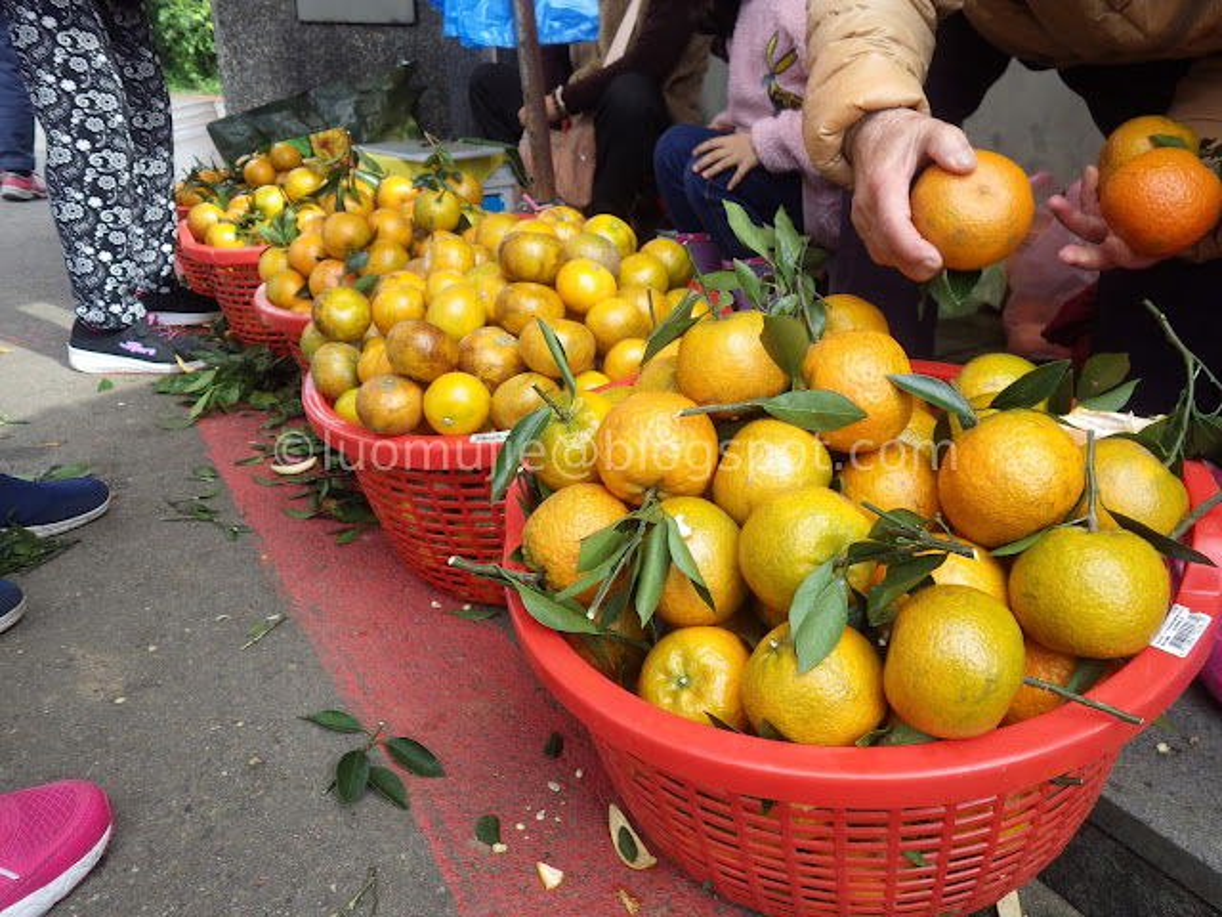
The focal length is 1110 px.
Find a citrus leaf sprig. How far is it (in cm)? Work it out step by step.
Location: (363, 765)
Endpoints: (300, 717), (442, 776)
Span in pixels = √((442 - 300)² + (776 - 717)²) = 154 px
Actual span ≈ 13.1 cm
Depth = focal length × actual span / span in pixels = 1110 × 13.1 / 154 = 94.4 cm
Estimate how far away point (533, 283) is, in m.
1.163
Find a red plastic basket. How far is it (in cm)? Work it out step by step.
Location: (424, 495)
Endpoints: (306, 375), (503, 604)
Span in pixels = √((503 - 306)² + (604 - 375)²) = 302 px
Actual span ≈ 29.8 cm
Depth = focal length × actual span / span in pixels = 1110 × 29.8 / 302 = 109.5 cm
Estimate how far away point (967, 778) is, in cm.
65.1
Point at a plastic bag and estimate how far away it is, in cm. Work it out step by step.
Location: (327, 111)
Endpoints: (210, 136), (419, 96)
Span in pixels = √((419 - 210)² + (136 - 96)²) = 213 px
Actual span ≈ 45.3 cm
Depth = focal length × actual span / span in pixels = 1110 × 45.3 / 213 = 236.1 cm
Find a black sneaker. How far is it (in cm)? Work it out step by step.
Location: (134, 348)
Endpoints: (69, 348), (214, 348)
Span in pixels = 214 - 69 = 145 px
Actual span ≈ 24.0 cm
Depth = focal length × actual span / span in pixels = 1110 × 24.0 / 145 = 183.7 cm
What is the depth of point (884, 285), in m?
1.199
